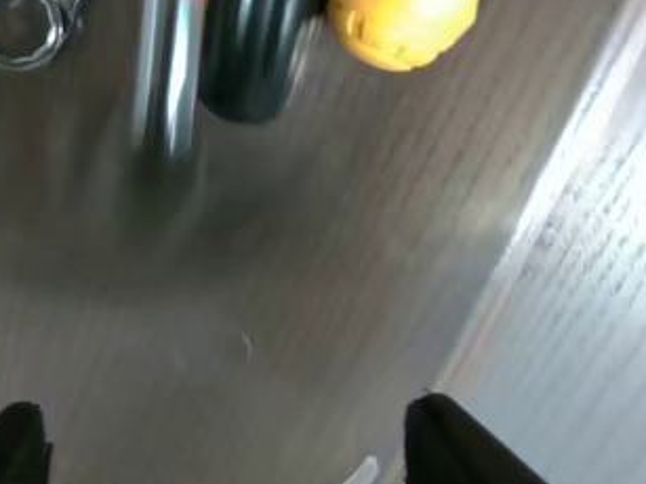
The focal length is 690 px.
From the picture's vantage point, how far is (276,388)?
0.542ft

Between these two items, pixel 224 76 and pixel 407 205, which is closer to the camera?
pixel 224 76

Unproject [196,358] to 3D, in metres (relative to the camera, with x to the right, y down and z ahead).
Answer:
(-0.030, 0.027, 0.162)

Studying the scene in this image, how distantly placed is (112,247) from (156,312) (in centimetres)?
1.9

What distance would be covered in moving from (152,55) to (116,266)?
49 millimetres

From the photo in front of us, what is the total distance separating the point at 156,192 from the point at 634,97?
0.101 metres

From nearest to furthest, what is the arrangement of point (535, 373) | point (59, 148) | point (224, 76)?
point (224, 76) → point (59, 148) → point (535, 373)

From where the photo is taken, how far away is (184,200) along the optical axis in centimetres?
14.8

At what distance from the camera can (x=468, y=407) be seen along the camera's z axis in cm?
16.8

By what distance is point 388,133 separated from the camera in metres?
0.144

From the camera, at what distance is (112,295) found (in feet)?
0.511

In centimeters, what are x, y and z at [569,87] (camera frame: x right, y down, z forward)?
(4.9, -3.1, 14.2)

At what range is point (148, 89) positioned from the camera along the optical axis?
0.139 metres

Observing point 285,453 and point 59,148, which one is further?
point 285,453

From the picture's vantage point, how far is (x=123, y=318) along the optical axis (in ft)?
0.519

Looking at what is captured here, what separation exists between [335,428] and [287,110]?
3.07 inches

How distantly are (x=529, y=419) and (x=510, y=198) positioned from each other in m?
0.055

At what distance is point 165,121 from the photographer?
142 mm

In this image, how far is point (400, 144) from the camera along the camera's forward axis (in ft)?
0.474

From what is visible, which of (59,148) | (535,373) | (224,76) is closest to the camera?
(224,76)

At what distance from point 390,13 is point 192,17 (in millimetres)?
39

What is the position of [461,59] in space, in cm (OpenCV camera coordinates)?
(2.8, -3.7, 13.9)

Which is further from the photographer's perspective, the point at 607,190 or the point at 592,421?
the point at 592,421
